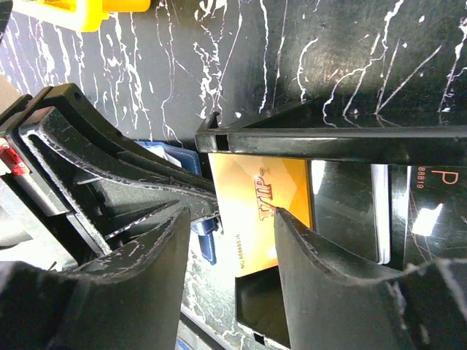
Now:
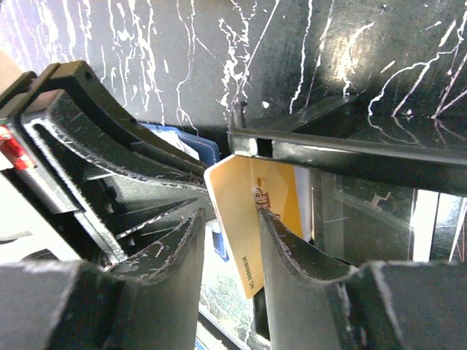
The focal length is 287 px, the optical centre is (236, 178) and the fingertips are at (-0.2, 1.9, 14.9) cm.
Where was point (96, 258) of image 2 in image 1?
[87, 259]
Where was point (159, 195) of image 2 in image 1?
[143, 198]
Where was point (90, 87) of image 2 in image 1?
[78, 105]
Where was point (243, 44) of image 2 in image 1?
[215, 63]
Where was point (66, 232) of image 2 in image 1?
[59, 233]
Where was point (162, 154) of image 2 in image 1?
[145, 162]
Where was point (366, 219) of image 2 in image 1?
[339, 218]
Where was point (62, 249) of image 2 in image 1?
[57, 249]
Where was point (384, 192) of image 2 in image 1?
[348, 191]
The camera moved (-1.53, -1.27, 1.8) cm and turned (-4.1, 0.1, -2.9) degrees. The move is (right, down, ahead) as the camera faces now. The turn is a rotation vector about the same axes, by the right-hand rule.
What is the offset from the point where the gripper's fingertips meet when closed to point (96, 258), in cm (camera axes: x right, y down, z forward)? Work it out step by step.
Same point in image 1: (87, 259)
Lens distortion: small
Corrected for the turn = (87, 259) rotated by (4.1, -0.1, 2.9) degrees = (85, 230)
Parallax in y = 230 - 258 = -28 px
Pixels from centre = 230 - 178 = 52 px
Depth = (focal length * move down - pixels from centre * move ahead) / parallax = (287 * (-1.27) - 52 * 1.8) / (-28) = (-364.49 - 93.6) / (-28) = -458.09 / (-28) = 16.4 cm
Right of the camera = (x - centre x) * depth / focal length = (96 - 236) * 16.4 / 287 = -8.0 cm
Down from the camera = (y - centre y) * depth / focal length = (258 - 178) * 16.4 / 287 = 4.6 cm
From the fingertips = (right, down, depth) - fingertips = (-8.0, 4.6, 16.4) - (-0.2, 1.9, 14.9) = (-7.8, 2.7, 1.5) cm
Would closing now pinch that exact spot? no
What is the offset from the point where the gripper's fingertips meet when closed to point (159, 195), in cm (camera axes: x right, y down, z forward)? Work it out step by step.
Same point in image 1: (143, 198)
Lens distortion: small
Corrected for the turn = (143, 198) rotated by (4.1, -0.1, 2.9) degrees = (142, 173)
Parallax in y = 173 - 195 = -22 px
Pixels from centre = 173 - 178 = -5 px
Depth = (focal length * move down - pixels from centre * move ahead) / parallax = (287 * (-1.27) - (-5) * 1.8) / (-22) = (-364.49 - (-9)) / (-22) = -355.49 / (-22) = 16.2 cm
Right of the camera = (x - centre x) * depth / focal length = (159 - 236) * 16.2 / 287 = -4.3 cm
Down from the camera = (y - centre y) * depth / focal length = (195 - 178) * 16.2 / 287 = 1.0 cm
From the fingertips = (right, down, depth) - fingertips = (-4.3, 1.0, 16.2) - (-0.2, 1.9, 14.9) = (-4.1, -0.9, 1.3) cm
Would closing now pinch that exact spot? maybe
